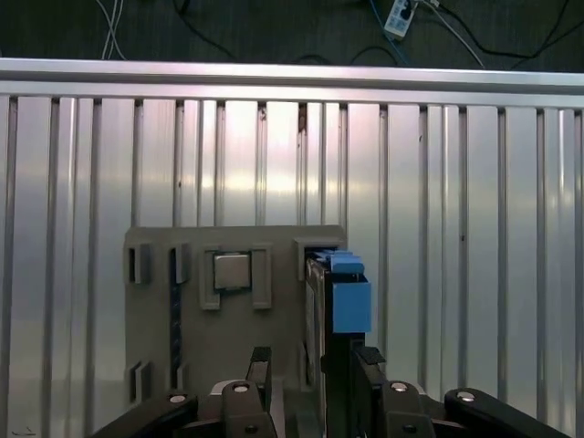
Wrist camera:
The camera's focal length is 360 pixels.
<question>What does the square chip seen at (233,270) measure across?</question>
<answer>Maybe 3.3 centimeters.</answer>
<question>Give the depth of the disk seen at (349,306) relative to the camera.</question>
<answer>Somewhere near 19.0 centimeters.</answer>
